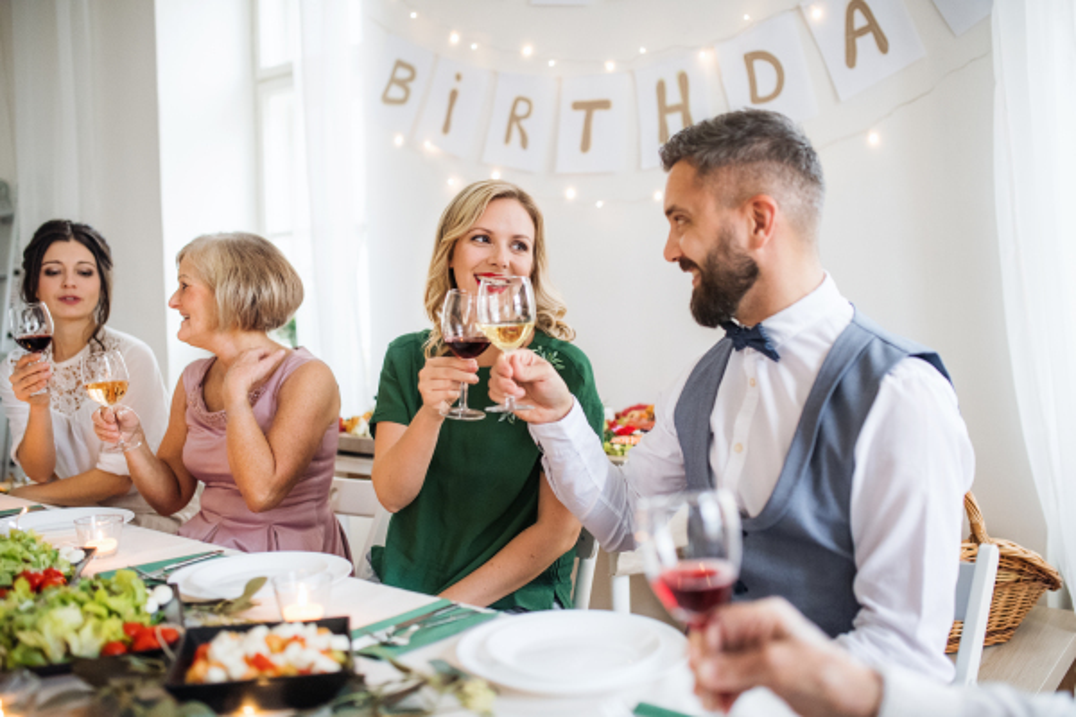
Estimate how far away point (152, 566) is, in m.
1.33
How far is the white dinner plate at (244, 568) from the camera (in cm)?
122.7
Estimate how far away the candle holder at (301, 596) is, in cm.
101.7
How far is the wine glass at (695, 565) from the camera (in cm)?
65.5
